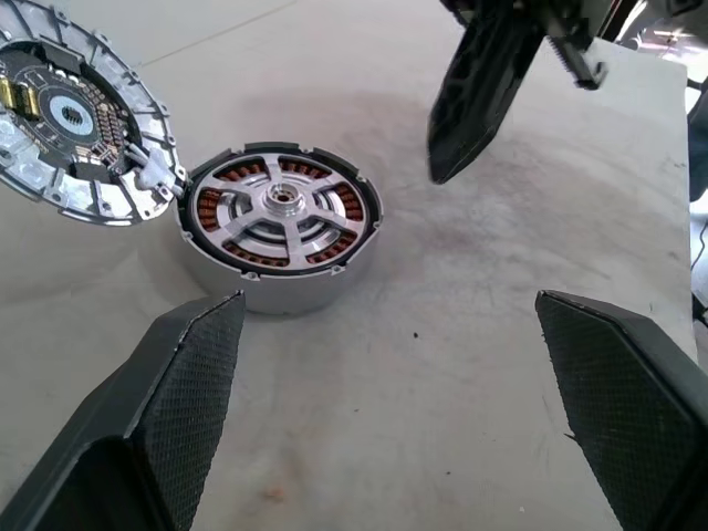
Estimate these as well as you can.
the spot at (459,367) z distance from camera	0.201 m
the spot at (553,193) depth value	0.309 m
the spot at (625,366) distance from viewpoint	0.070 m
Euclidean distance the spot at (285,282) to the spot at (570,23)	0.156 m
distance from the spot at (443,407) to the spot at (221,200)	0.140 m
depth diff the spot at (221,200) - the spot at (570,23)	0.039 m
the spot at (625,366) to the spot at (553,193) straight line	0.267 m
viewer distance to the spot at (285,282)	0.187 m
